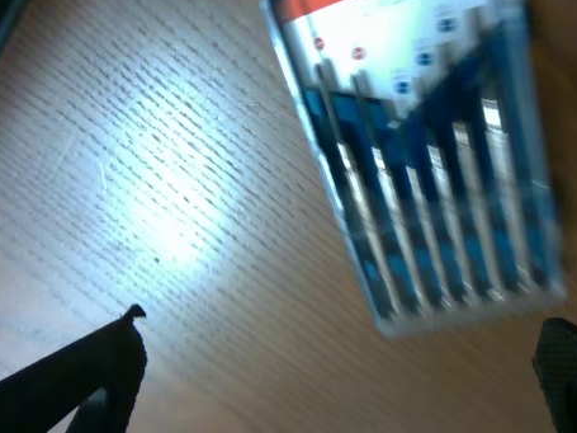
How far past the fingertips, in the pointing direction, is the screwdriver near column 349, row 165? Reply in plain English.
Only counting the approach direction, the screwdriver near column 349, row 165 is forward of the fingertip plane by 2.9 in.

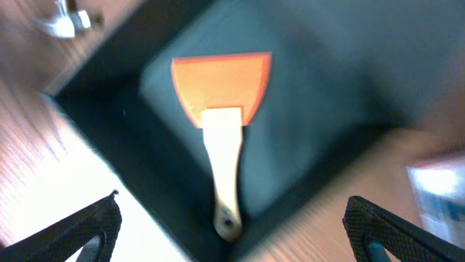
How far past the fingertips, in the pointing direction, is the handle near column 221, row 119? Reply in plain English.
Only counting the approach direction, the handle near column 221, row 119 is forward of the fingertip plane by 6.2 in.

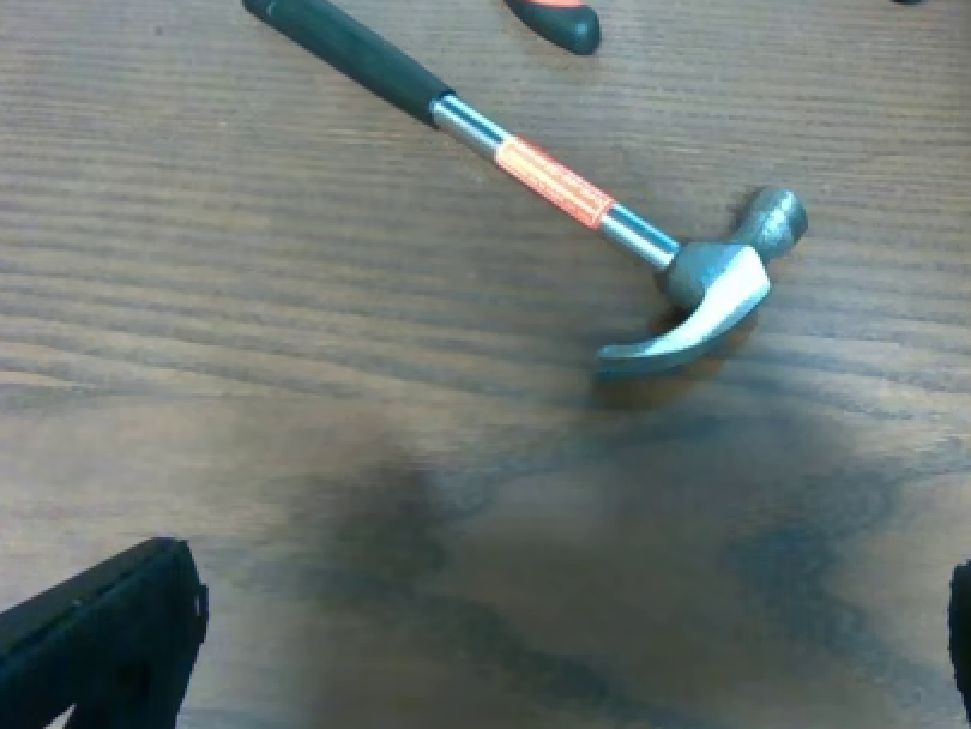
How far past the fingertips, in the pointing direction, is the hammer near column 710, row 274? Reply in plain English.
Only counting the approach direction, the hammer near column 710, row 274 is forward of the fingertip plane by 3.8 in.

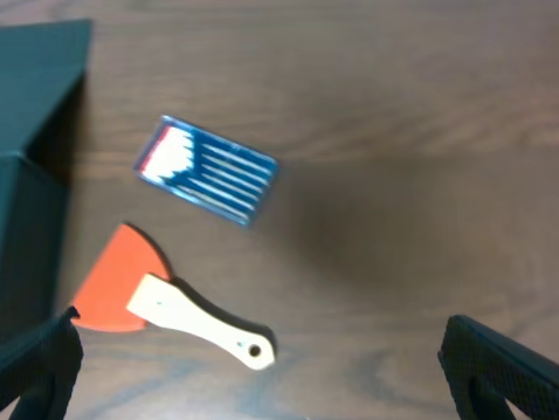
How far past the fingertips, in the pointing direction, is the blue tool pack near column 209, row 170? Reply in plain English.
Only counting the approach direction, the blue tool pack near column 209, row 170 is forward of the fingertip plane by 11.4 in.

